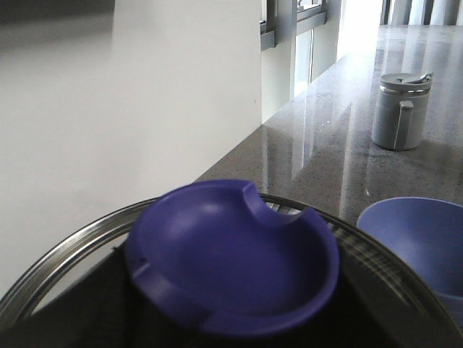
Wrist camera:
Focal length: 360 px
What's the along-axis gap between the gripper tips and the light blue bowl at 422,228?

0.257 metres

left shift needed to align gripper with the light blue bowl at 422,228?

no

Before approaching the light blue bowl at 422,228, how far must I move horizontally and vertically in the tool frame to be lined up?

right by 0.221 metres, down by 0.146 metres

